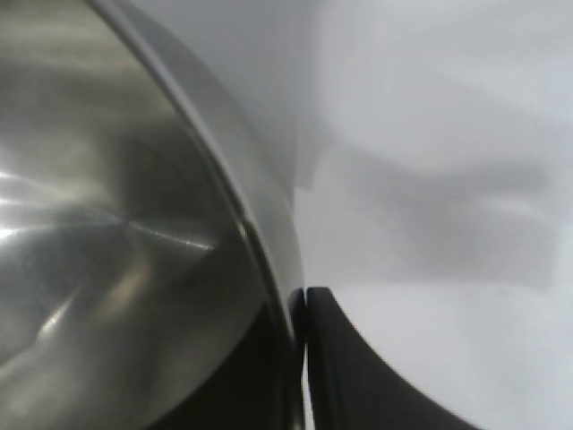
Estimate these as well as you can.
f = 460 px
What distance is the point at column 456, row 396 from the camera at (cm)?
16.9

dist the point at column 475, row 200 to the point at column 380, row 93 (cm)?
4.8

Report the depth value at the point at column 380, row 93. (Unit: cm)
16.0

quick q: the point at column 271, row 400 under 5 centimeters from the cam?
no

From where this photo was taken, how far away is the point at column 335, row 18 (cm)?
16.1

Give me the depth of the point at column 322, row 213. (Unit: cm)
17.7

